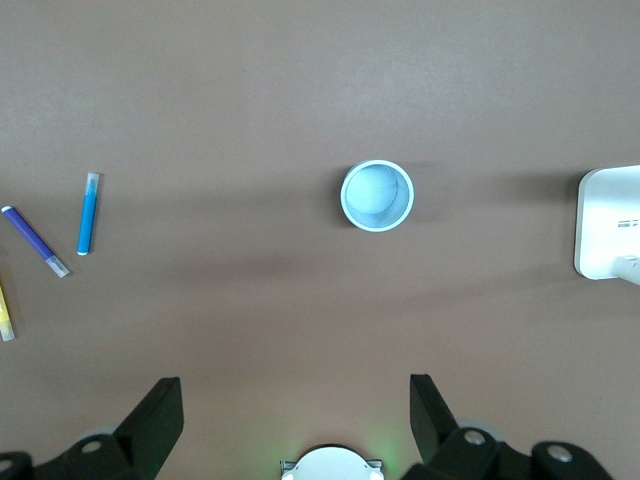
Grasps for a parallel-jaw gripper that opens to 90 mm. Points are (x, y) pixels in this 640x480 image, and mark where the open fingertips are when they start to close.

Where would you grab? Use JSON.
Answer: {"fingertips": [[392, 180], [409, 167]]}

